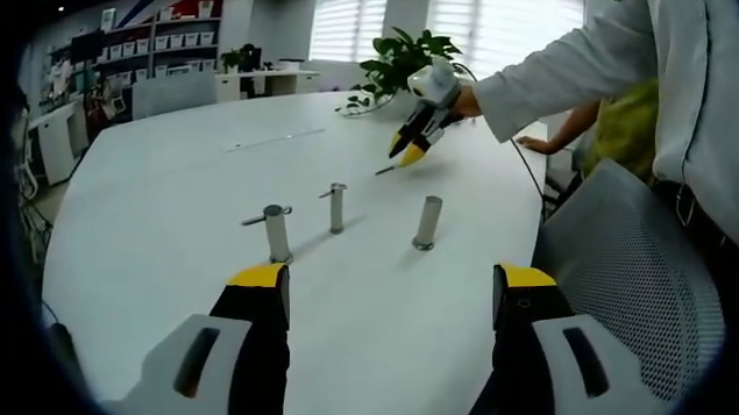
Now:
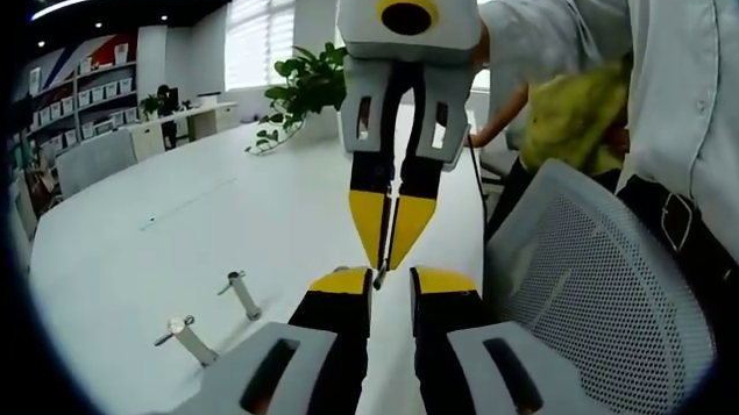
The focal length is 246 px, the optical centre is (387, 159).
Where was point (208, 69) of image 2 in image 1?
[294, 36]
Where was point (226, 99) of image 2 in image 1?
[308, 67]
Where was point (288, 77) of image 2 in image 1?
[383, 54]
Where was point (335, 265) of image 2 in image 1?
[415, 208]
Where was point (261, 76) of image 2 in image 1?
[346, 52]
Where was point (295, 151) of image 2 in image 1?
[381, 121]
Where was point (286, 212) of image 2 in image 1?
[374, 162]
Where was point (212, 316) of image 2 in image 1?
[294, 224]
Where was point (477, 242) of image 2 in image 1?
[534, 221]
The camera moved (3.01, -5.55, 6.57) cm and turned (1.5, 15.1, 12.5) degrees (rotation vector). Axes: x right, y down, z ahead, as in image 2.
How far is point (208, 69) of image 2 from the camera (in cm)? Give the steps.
In image 1: (294, 36)
Lens distortion: too large to triangulate
Depth ≈ 345.1 cm
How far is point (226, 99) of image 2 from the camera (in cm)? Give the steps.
In image 1: (308, 67)
Lens distortion: too large to triangulate
Depth ≈ 344.5 cm
